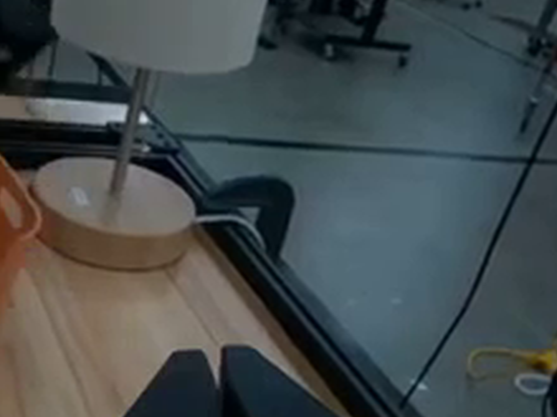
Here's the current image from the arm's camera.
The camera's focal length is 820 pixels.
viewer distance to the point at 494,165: 13ft.
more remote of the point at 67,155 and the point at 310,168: The point at 310,168.
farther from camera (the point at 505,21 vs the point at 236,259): The point at 505,21.
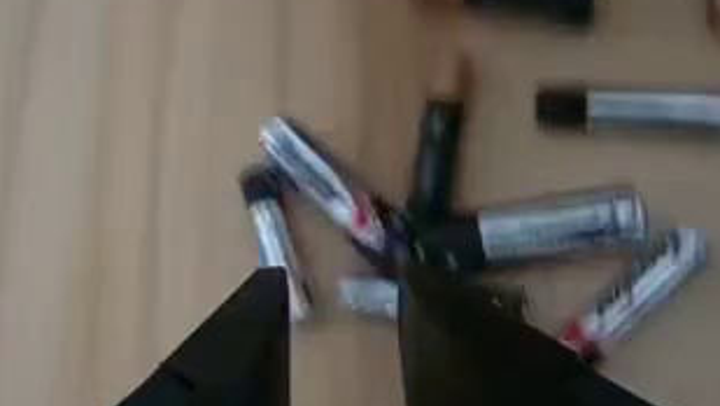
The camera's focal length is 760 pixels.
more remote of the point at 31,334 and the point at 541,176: The point at 31,334.
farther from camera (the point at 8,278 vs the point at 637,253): The point at 8,278.
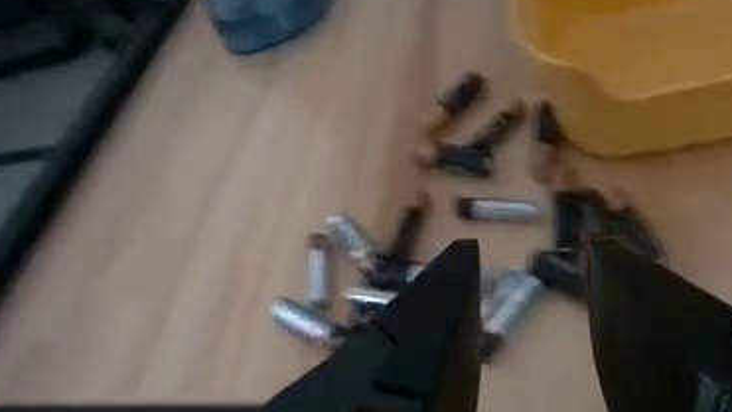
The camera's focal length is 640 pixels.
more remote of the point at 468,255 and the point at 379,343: The point at 468,255.
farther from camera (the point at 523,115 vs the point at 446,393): The point at 523,115.
